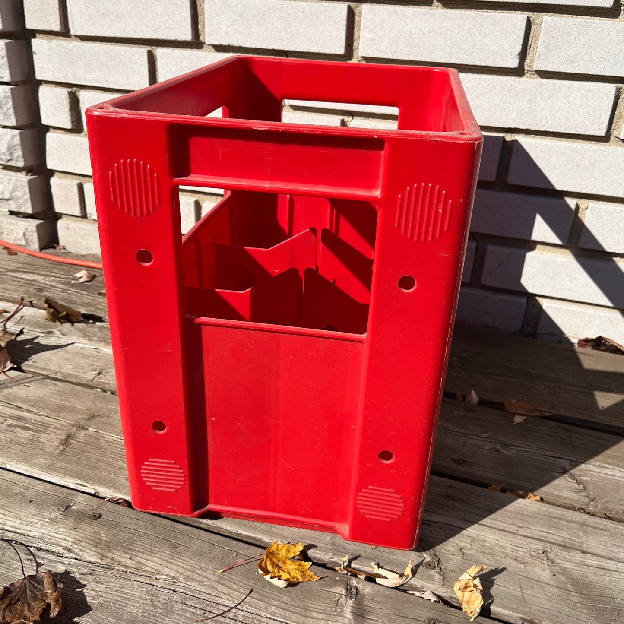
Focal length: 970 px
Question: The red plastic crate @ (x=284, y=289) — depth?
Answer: ~813 mm

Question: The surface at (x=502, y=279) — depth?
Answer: ~1119 mm

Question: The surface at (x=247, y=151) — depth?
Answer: ~684 mm

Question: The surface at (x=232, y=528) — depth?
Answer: ~813 mm

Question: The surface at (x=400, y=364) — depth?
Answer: ~725 mm

